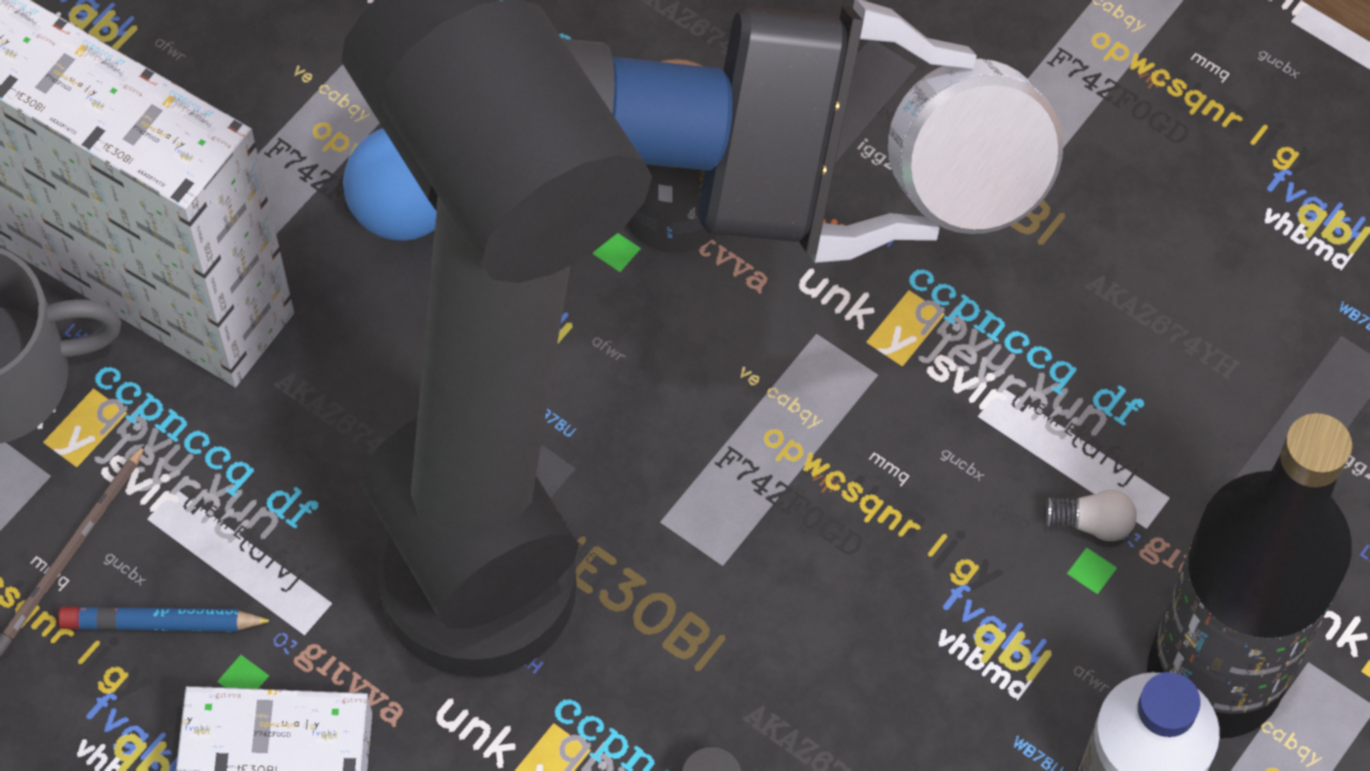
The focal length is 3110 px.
Query: quick check: the can at (975, 147) or pixel (757, 246) closer to cam?
Result: can at (975, 147)
Query: quick check: the bottle at (1153, 727) or pixel (72, 16) closer to cam?
Result: bottle at (1153, 727)
Query: quick check: pixel (982, 146) or pixel (1082, 13) closer to cam?
Result: pixel (982, 146)
Query: How distant is pixel (631, 334) from the can at (975, 147) in cm?
Result: 31
